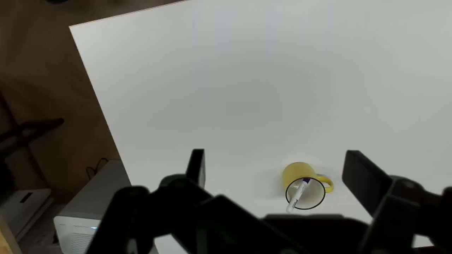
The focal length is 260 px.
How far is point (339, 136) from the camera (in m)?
0.659
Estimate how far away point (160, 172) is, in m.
0.720
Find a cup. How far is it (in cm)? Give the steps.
Position in the image: (298, 173)
Endpoints: (305, 163), (312, 208)
Span in the image = sqrt((312 - 305)^2 + (208 - 163)^2) = 46 px
Actual span ≈ 11.3 cm
Depth = focal length * actual span / span in the image = 260 * 11.3 / 46 = 63.9 cm
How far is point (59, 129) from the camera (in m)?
1.696
